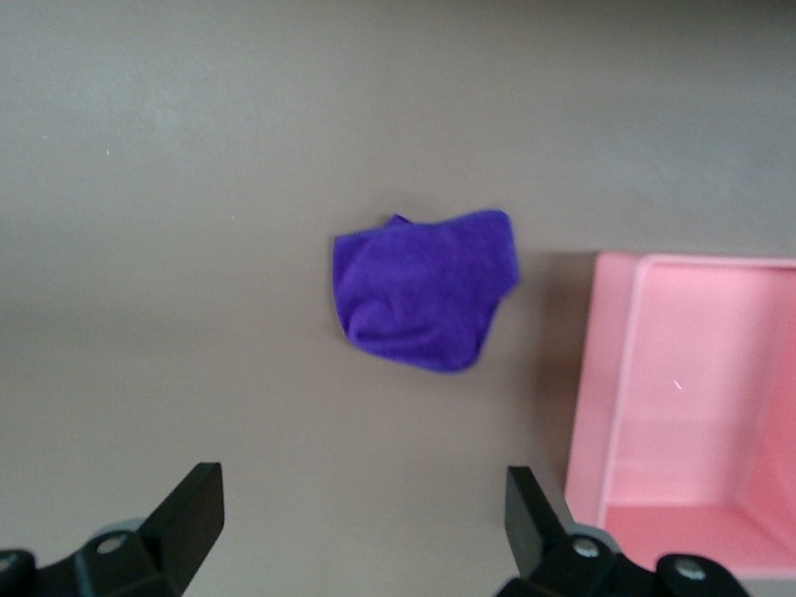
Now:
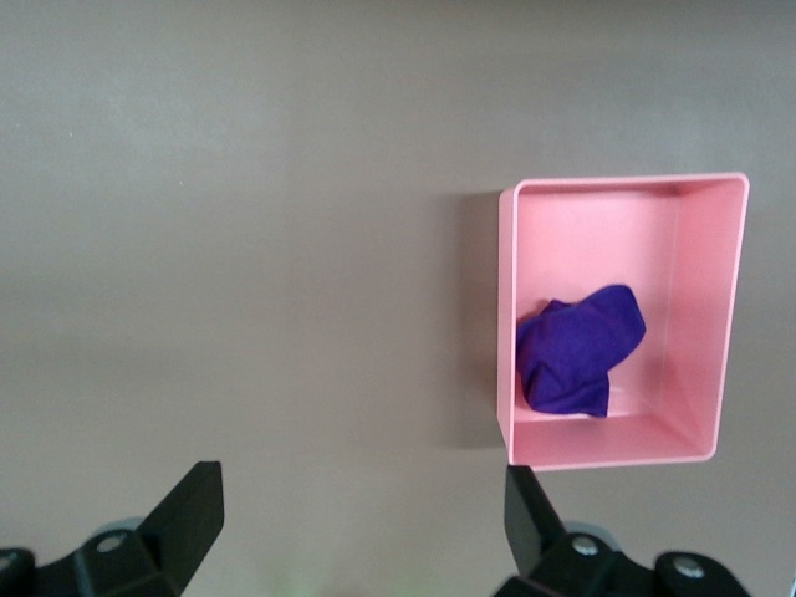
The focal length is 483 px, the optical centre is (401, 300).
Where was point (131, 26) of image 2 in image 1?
[190, 32]
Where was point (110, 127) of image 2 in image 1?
[154, 148]
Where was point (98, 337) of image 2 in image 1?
[121, 387]
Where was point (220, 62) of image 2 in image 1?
[292, 82]
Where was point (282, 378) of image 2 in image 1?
[330, 444]
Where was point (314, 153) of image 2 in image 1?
[392, 195]
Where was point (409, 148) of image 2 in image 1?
[502, 197]
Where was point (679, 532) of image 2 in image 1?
out of view
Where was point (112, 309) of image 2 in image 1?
[140, 356]
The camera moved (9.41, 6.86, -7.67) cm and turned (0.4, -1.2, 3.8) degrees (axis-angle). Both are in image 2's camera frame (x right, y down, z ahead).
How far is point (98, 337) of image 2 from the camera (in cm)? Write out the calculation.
Match in image 1: (121, 387)
Lens distortion: small
Corrected for the turn = (121, 387) rotated by (-0.4, 1.2, -3.8) degrees = (140, 407)
Parallax in y = 407 - 337 = 70 px
Pixels from centre = 407 - 300 = 107 px
Depth = (focal length * move down - pixels from centre * move ahead) / parallax = (483 * 6.86 - 107 * (-7.67)) / 70 = (3313.38 - (-820.69)) / 70 = 4134.07 / 70 = 59.1 cm
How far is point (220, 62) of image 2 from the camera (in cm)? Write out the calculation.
Match in image 1: (292, 82)
Lens distortion: small
Corrected for the turn = (292, 82) rotated by (-0.4, 1.2, -3.8) degrees = (289, 94)
Parallax in x = 289 - 220 = 69 px
Pixels from centre = 289 - 401 = -112 px
Depth = (focal length * move right - pixels from centre * move ahead) / parallax = (483 * 9.41 - (-112) * (-7.67)) / 69 = (4545.03 - 859.04) / 69 = 3685.99 / 69 = 53.4 cm
